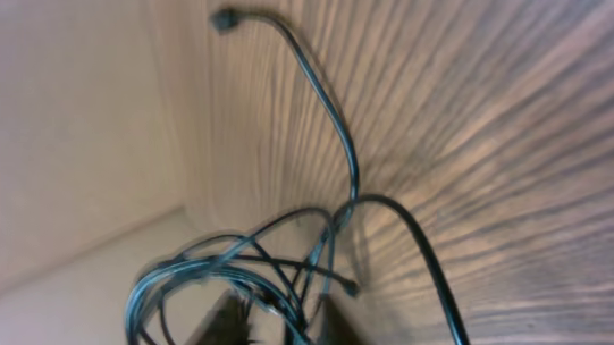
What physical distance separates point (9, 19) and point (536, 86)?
1.527 feet

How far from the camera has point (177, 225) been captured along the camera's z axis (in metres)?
1.003

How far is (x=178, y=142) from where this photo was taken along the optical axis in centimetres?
65.2

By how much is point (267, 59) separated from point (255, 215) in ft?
0.778

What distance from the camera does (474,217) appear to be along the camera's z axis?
0.165 metres

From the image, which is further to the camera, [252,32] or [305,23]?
[252,32]

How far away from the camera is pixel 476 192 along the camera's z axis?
158mm

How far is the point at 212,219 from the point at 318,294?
1.289ft

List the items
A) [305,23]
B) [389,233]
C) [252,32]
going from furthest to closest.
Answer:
[252,32] > [389,233] > [305,23]

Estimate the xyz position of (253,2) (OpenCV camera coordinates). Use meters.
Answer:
(-0.034, -0.108, 0.232)

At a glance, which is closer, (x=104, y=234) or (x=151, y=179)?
(x=151, y=179)

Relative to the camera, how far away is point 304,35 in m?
0.205

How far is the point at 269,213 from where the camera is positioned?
402 millimetres

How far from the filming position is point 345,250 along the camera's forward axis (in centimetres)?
28.7

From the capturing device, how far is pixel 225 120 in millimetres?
381

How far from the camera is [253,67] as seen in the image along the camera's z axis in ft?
0.896

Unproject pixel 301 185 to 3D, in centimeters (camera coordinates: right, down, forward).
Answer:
(-0.5, 1.1, 30.0)

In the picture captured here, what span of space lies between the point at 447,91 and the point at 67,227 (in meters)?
0.818

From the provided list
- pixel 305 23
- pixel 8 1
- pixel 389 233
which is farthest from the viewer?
pixel 8 1

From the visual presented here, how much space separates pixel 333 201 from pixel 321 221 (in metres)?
0.036

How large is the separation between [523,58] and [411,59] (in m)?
0.045

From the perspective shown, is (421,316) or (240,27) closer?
(421,316)

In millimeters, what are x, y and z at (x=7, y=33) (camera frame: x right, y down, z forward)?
(-314, -146, 368)
